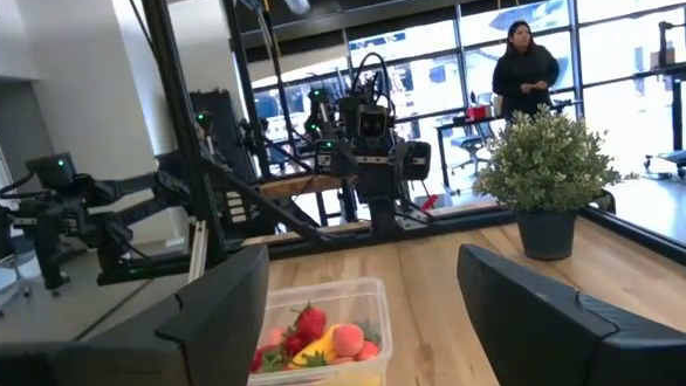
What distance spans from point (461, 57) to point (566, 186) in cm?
414.4

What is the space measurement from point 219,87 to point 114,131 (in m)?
1.12

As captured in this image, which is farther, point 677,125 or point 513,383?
point 677,125

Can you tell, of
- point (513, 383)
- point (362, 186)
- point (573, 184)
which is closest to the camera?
point (513, 383)

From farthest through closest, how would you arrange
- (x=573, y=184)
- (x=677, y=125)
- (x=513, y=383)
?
(x=677, y=125), (x=573, y=184), (x=513, y=383)

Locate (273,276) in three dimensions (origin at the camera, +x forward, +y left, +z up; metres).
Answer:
(0.698, 0.128, -0.154)

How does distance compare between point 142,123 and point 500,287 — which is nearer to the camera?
point 500,287

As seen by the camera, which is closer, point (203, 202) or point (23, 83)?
point (203, 202)

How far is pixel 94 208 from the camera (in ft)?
2.48

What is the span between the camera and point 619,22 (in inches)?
155.77

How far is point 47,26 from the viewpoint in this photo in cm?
357.7

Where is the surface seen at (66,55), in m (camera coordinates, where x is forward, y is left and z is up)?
(3.612, 2.669, 1.326)

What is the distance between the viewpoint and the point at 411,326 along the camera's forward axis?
460 mm

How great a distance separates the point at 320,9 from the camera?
13.955ft

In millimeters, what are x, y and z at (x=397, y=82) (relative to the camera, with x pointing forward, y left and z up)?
(4266, -605, 1231)

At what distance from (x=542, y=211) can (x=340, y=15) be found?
166.96 inches

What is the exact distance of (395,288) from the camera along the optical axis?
567 millimetres

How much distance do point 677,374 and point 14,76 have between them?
4750mm

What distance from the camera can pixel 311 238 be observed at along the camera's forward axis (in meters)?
0.77

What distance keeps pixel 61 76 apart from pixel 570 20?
17.195ft

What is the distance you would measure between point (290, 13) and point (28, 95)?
2775mm

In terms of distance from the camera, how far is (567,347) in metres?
0.07

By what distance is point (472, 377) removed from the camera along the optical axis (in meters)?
0.36
